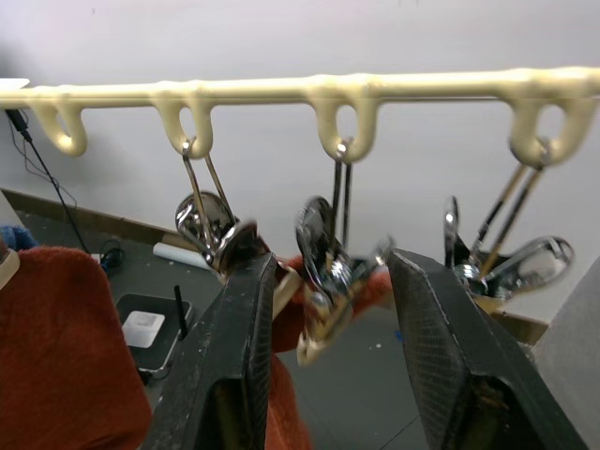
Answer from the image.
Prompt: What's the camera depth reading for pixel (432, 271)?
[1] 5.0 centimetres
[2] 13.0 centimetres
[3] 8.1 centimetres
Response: 3

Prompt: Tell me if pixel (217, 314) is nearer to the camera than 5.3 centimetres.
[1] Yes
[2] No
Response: 2

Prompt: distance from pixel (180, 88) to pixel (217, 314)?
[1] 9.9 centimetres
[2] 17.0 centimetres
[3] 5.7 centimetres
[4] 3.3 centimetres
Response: 1

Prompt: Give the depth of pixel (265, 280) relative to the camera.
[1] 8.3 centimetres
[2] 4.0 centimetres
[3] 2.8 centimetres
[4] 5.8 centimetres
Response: 1

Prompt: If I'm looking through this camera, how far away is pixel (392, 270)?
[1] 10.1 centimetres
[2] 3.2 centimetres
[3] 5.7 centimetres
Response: 1

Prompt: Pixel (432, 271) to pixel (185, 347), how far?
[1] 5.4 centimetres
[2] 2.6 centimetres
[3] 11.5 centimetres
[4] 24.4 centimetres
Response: 1

